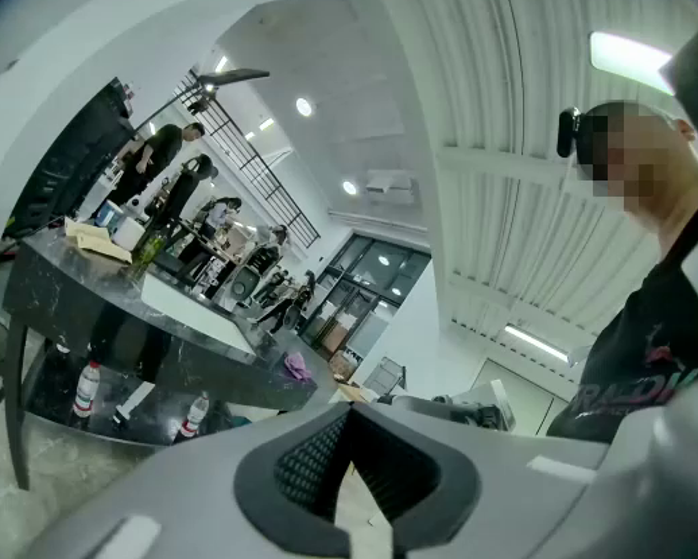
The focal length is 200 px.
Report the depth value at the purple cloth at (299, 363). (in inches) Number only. 30.5
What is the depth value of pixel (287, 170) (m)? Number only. 6.064
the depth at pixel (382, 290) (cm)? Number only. 588.6
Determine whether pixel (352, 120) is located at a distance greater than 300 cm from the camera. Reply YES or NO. YES
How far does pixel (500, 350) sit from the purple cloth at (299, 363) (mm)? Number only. 4521
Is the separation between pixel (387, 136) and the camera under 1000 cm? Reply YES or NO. YES
